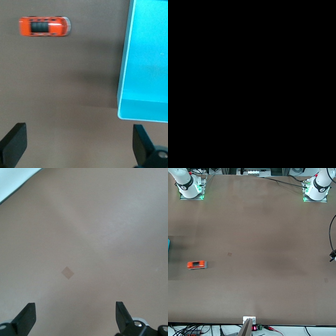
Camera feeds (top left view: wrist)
the bus @ x=44, y=26 less than 50 centimetres from the end effector fingertips Answer: Yes
